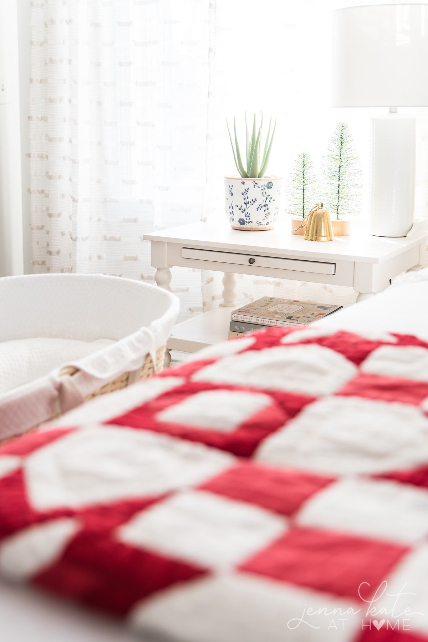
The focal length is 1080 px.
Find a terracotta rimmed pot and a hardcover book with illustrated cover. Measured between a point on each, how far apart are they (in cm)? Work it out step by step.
Terracotta rimmed pot: at (253, 201), depth ~ 252.4 cm
Hardcover book with illustrated cover: at (279, 313), depth ~ 245.4 cm
Offset in the image plane ~ 26.7 cm
Depth offset = 252.4 - 245.4 = 7.0 cm
Straight-line distance = sqrt(offset in the image plane**2 + depth offset**2) = sqrt(26.7**2 + 7.0**2) = 27.6 cm
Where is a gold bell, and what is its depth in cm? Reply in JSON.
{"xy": [319, 225], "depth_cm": 240.5}
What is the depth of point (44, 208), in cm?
307.2
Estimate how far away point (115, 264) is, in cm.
299.3
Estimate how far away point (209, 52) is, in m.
2.670
